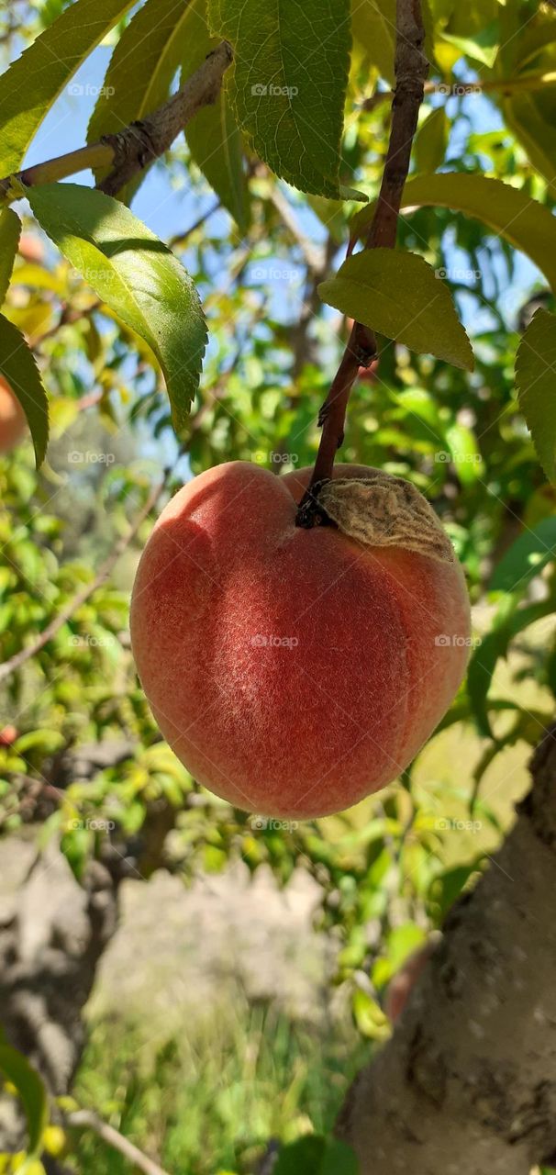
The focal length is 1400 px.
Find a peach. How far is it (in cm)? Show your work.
Location: (289, 645)
Edges: (162, 511), (405, 765)
Span in pixels = sqrt((405 - 162)^2 + (765 - 511)^2) = 352 px
Real span ≈ 7.9 cm
Depth = focal length * real span / span in pixels = 1400 * 7.9 / 352 = 31.4 cm
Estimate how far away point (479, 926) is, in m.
0.421
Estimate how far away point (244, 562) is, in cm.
31.6
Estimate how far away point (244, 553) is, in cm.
31.7
